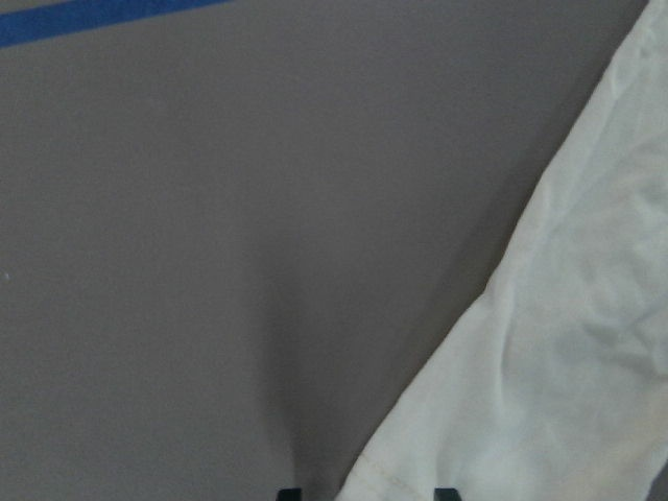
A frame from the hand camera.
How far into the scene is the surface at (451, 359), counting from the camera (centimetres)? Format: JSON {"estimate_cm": 16.1}
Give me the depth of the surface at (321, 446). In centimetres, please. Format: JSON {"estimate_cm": 16.0}
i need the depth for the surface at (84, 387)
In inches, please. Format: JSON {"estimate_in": 5.8}
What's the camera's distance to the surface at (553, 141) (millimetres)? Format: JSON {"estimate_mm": 175}
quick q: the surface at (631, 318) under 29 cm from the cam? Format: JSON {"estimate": true}
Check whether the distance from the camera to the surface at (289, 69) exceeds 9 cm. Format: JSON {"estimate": true}
